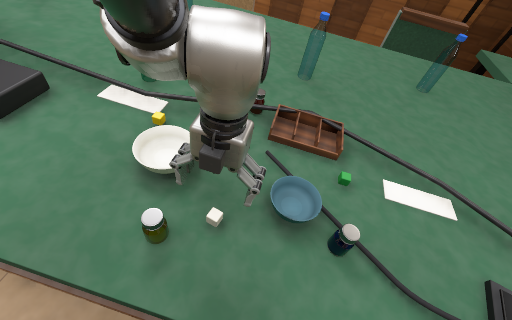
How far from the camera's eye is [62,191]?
0.543 meters

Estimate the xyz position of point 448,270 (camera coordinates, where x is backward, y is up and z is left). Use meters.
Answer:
(-0.571, -0.256, -0.445)

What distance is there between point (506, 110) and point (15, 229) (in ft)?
5.982

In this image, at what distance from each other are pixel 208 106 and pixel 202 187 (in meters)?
0.360

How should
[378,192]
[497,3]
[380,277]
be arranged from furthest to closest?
1. [497,3]
2. [378,192]
3. [380,277]

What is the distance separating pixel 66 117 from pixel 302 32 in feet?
3.984

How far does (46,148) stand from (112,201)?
0.241 metres

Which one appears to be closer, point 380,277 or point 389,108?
point 380,277

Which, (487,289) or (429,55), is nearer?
(487,289)

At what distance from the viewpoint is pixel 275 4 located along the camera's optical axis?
3003mm

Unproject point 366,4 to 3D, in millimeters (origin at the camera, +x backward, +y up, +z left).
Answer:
(-2773, 1746, -1241)

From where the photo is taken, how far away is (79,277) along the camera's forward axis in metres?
0.443

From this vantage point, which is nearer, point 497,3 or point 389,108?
point 389,108

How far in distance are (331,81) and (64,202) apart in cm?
101.2

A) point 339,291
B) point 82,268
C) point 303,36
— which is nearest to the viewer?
point 82,268

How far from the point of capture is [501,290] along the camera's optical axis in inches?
21.05

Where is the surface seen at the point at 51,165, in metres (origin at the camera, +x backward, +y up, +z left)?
(-0.581, -0.013, 0.481)

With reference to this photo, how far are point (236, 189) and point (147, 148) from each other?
255mm

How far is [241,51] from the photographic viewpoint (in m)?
0.233

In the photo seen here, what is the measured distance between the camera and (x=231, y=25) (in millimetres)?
230

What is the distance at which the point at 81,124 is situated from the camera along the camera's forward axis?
0.679 meters

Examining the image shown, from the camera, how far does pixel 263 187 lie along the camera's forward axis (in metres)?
0.640

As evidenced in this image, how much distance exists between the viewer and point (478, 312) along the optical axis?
51.9cm
